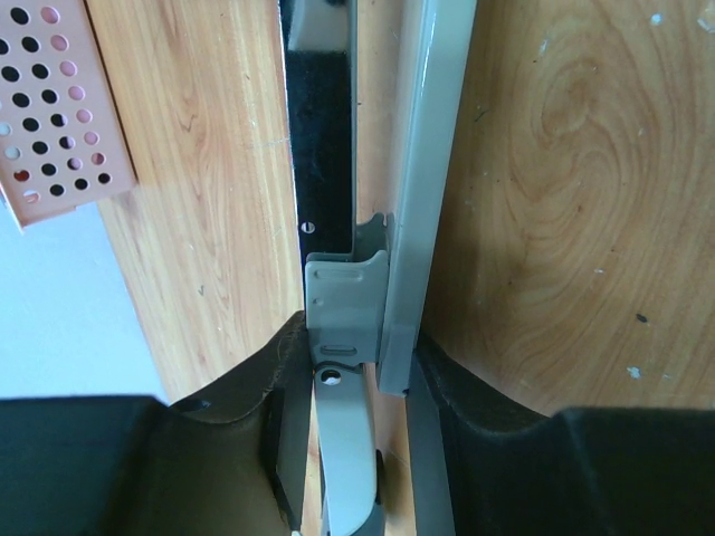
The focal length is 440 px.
The spot at pixel (66, 153) sits deeper in the scene than the spot at pixel (363, 275), by 18.8 cm.
Along the camera's viewing axis, the spot at pixel (207, 69) is 19.3 cm out.
The spot at pixel (591, 93) has a depth from the camera of 8.3 cm.
The image puts the spot at pixel (279, 491) at a depth of 8.5 cm.
The distance between the lens and the spot at pixel (123, 40) is 25.6 cm.
